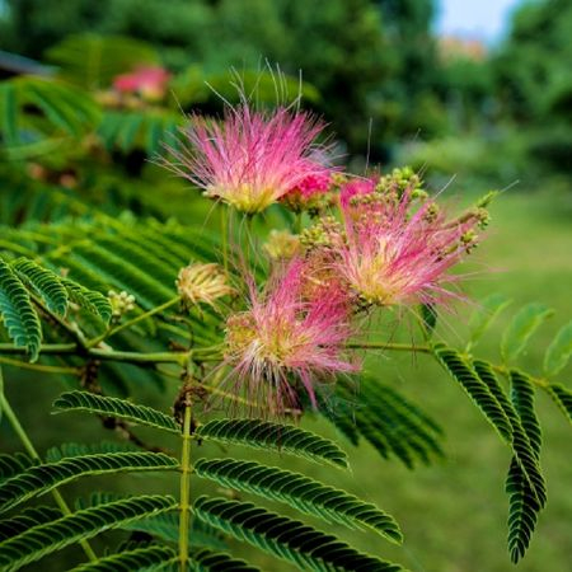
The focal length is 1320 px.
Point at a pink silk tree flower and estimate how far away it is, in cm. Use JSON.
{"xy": [249, 155], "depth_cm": 38.5}
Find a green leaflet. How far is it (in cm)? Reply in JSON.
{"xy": [299, 495], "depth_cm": 35.4}
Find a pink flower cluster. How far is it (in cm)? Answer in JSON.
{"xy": [326, 254], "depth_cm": 37.2}
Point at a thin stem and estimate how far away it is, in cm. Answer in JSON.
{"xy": [134, 320], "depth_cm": 40.3}
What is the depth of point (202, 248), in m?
0.483
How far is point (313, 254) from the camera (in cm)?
37.5
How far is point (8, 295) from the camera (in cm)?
36.9
